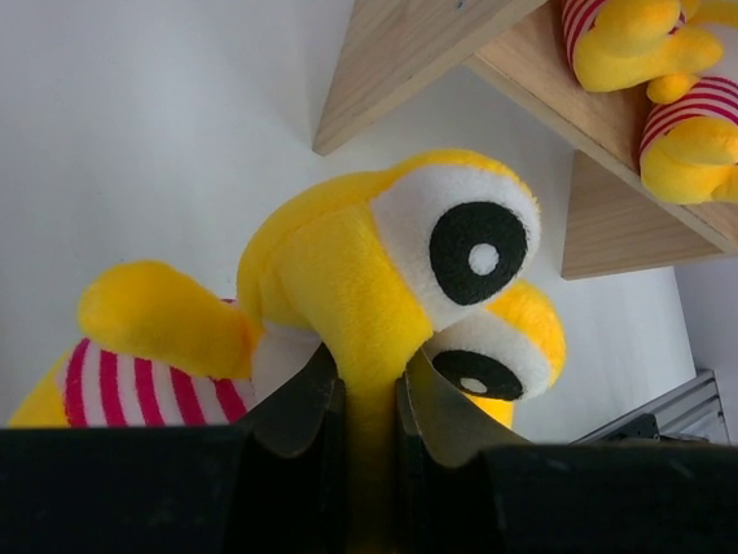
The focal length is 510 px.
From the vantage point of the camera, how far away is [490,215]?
107 millimetres

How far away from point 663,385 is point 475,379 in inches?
31.29

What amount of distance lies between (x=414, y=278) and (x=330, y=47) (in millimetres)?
488

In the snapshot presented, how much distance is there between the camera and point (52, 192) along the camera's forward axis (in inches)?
14.85

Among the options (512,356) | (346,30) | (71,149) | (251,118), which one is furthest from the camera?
(346,30)

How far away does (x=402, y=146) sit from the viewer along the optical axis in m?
0.563

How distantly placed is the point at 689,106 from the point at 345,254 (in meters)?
0.382

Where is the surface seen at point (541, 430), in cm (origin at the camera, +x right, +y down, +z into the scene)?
(21.4, 19.0, 62.6)

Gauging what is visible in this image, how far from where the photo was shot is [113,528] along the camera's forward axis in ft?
0.100

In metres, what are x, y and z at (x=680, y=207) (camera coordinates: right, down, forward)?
(0.285, -0.063, 0.459)

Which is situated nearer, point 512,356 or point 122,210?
point 512,356

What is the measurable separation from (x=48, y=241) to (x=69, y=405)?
0.270 metres

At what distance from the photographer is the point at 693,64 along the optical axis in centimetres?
35.1

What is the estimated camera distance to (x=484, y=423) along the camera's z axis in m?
0.080

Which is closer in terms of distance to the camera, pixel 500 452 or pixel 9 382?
pixel 500 452

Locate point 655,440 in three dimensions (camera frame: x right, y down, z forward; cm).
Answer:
(1.9, 1.1, 3.3)

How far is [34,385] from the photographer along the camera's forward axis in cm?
35.5

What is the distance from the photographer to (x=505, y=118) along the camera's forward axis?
66.1 cm

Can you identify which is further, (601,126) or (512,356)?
(601,126)

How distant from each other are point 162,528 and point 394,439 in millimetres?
80

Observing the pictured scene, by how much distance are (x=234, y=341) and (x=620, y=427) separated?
69.5cm

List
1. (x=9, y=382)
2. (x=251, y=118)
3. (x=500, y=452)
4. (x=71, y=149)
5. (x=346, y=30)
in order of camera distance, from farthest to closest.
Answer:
(x=346, y=30), (x=251, y=118), (x=71, y=149), (x=9, y=382), (x=500, y=452)

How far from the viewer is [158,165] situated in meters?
0.421
